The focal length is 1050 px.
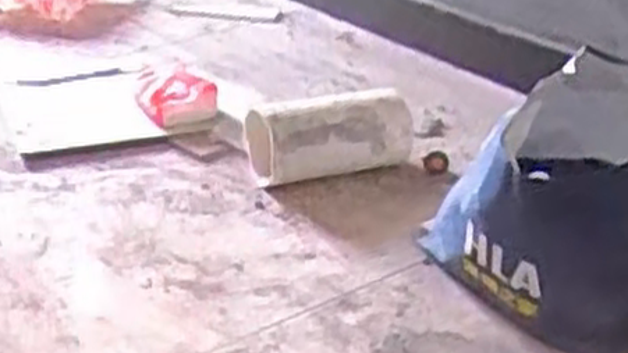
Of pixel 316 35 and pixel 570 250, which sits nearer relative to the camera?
pixel 570 250

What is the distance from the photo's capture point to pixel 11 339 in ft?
3.522

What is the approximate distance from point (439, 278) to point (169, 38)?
69.5 cm

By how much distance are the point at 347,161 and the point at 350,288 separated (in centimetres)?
20.4

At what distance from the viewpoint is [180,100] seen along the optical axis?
1409mm

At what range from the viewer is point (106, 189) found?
4.266ft

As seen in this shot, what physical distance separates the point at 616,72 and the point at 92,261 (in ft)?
1.999

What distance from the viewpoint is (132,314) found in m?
1.095

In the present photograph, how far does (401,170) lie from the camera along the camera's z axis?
130.3cm

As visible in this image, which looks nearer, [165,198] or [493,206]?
[493,206]

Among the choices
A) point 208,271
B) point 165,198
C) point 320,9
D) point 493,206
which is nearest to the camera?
point 493,206

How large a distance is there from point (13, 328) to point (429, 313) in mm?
439

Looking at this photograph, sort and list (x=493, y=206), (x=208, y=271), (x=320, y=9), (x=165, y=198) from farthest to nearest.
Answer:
(x=320, y=9)
(x=165, y=198)
(x=208, y=271)
(x=493, y=206)

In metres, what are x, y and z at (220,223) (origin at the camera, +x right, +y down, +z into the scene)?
(-0.112, 0.056, 1.259)

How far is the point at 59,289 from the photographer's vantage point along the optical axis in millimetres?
1147

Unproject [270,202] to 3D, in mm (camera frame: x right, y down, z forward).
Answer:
(-53, 31, 1284)

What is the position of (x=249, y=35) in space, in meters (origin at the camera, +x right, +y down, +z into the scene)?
(-0.102, -0.223, 1.660)

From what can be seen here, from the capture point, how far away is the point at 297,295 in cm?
113.6

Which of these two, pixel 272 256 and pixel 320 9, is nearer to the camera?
pixel 272 256

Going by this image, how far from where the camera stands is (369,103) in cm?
126.5

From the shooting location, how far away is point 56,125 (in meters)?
1.368

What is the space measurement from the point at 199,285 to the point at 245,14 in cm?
59.2

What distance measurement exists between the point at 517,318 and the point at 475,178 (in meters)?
0.146
